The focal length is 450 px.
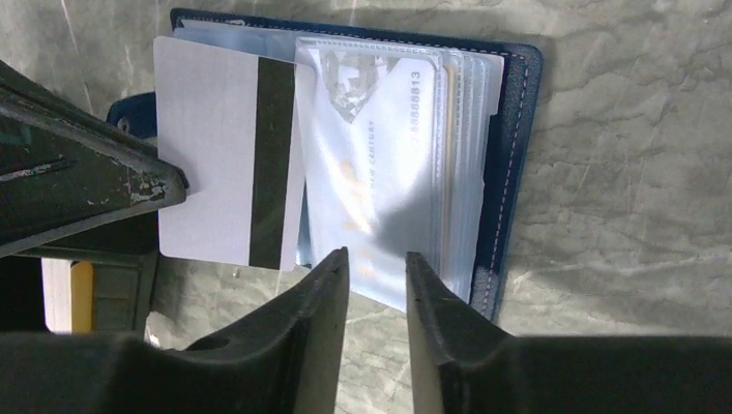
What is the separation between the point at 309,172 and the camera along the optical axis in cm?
16.6

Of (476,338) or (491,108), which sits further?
(491,108)

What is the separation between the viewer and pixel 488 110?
0.419 feet

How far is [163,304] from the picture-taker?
31.4 centimetres

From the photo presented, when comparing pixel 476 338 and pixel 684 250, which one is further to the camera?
pixel 684 250

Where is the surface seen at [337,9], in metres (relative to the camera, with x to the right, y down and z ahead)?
(-0.010, -0.068, 0.156)

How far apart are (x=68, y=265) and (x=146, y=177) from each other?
4.12 inches

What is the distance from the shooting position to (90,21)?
247mm

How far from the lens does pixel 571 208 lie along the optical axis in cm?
13.1

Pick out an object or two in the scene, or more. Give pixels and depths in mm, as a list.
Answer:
- white card (216, 153): 167 mm
- worktop (671, 113): 108 mm
- holder (518, 144): 131 mm

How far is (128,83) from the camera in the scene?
9.69 inches

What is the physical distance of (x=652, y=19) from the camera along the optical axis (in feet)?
0.341

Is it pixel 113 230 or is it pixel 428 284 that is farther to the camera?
pixel 113 230

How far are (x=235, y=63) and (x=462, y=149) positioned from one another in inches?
3.18

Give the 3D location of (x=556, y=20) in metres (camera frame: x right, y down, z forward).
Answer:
(0.051, -0.050, 0.116)

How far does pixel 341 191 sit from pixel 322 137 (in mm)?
20

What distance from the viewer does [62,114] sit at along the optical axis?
0.160m

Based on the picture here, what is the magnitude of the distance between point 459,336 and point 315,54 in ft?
0.343
